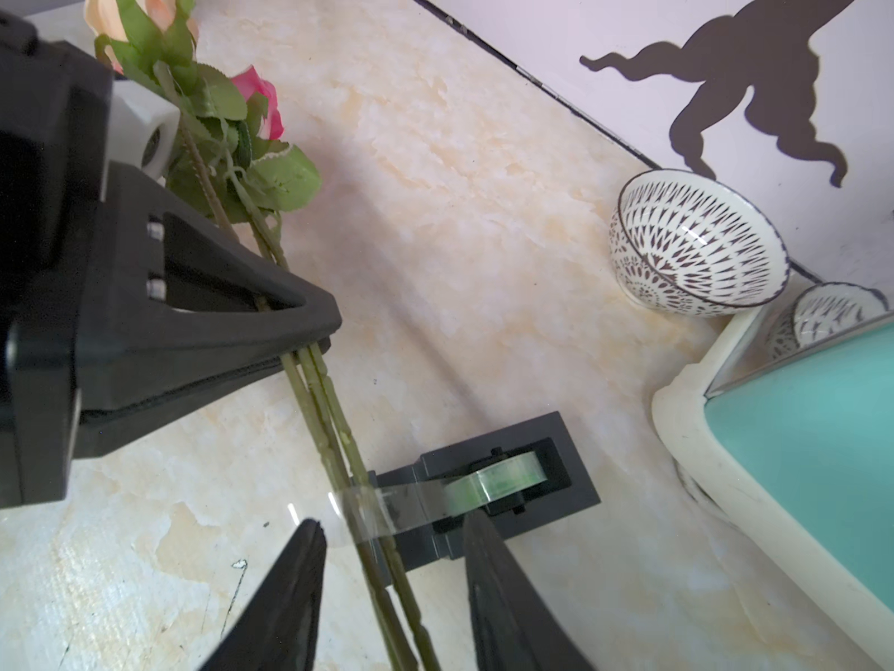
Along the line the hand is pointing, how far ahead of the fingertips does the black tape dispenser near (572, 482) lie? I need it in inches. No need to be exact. 3
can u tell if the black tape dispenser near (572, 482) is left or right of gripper right
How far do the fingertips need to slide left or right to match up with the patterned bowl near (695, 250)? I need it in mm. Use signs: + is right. +242
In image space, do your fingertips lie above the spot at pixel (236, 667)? Yes
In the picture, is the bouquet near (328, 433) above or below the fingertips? Above
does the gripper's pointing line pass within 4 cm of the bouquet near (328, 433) Yes
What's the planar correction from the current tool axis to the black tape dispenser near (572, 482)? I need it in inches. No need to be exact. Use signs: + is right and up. [+3, -2]
